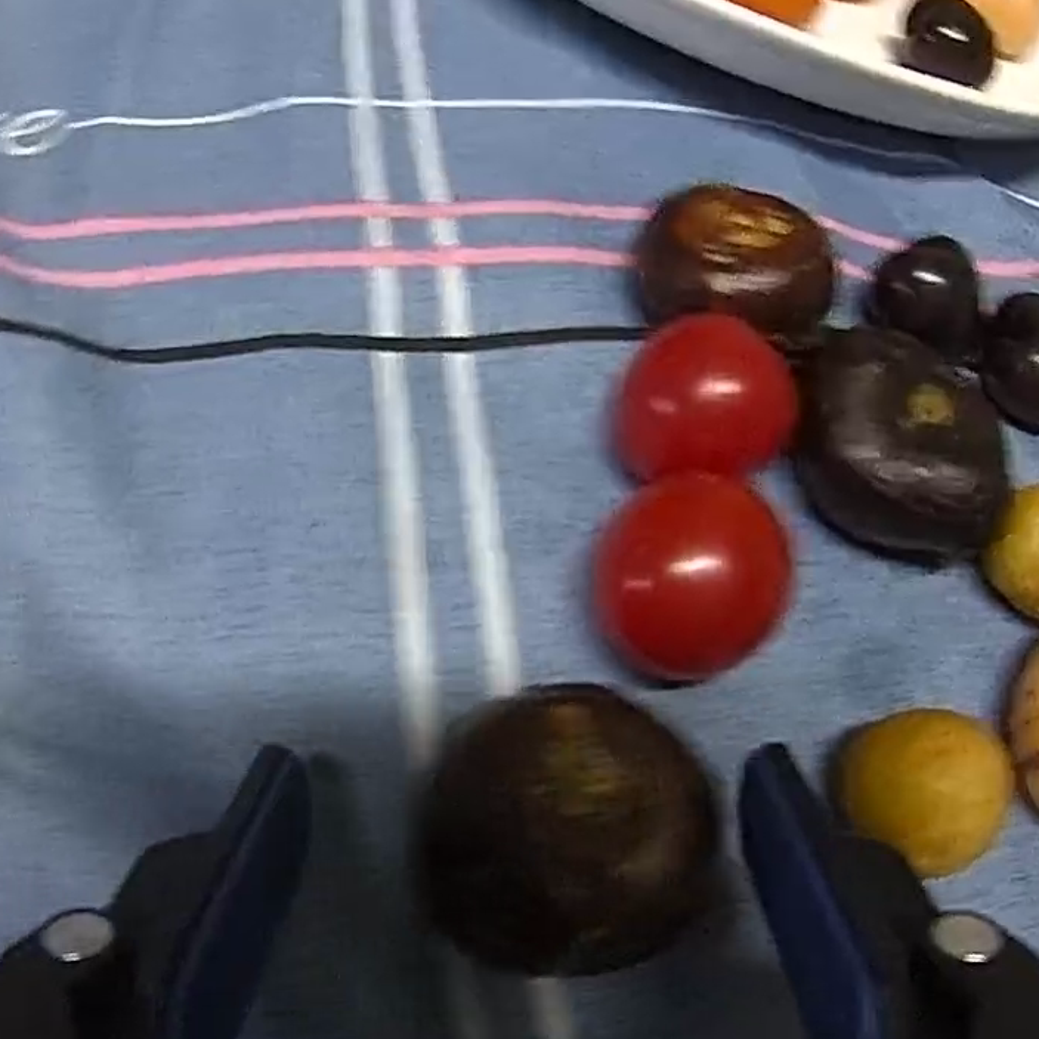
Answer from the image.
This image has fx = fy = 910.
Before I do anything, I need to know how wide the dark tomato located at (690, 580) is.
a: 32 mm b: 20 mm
a
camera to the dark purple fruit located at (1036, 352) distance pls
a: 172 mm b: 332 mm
a
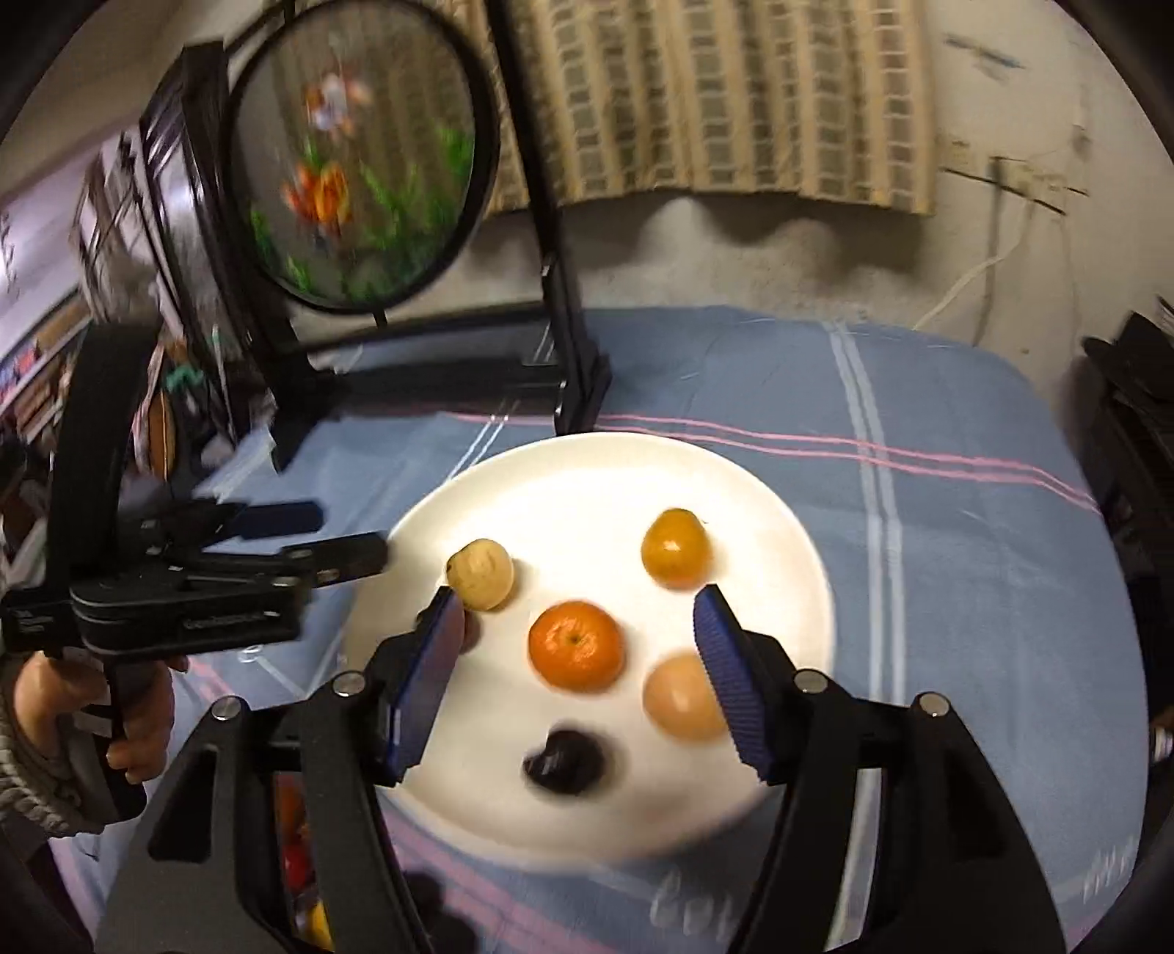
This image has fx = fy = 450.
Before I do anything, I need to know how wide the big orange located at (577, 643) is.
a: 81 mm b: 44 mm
b
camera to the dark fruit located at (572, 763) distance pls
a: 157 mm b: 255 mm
a
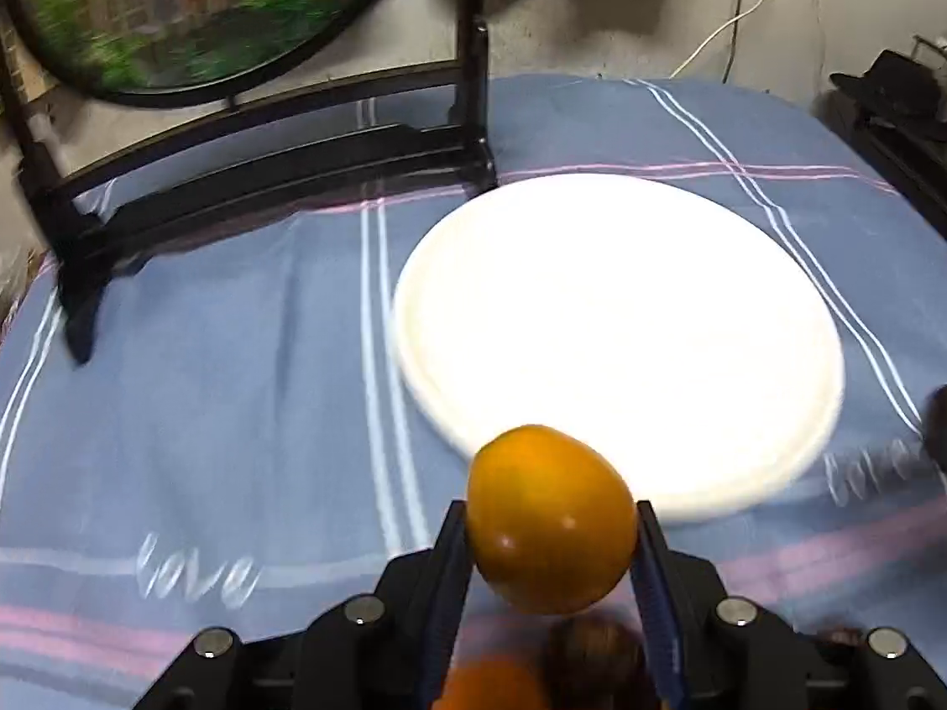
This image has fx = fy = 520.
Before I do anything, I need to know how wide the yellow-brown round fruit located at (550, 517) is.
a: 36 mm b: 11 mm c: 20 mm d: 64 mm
a
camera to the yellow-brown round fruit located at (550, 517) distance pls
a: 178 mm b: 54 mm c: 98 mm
c
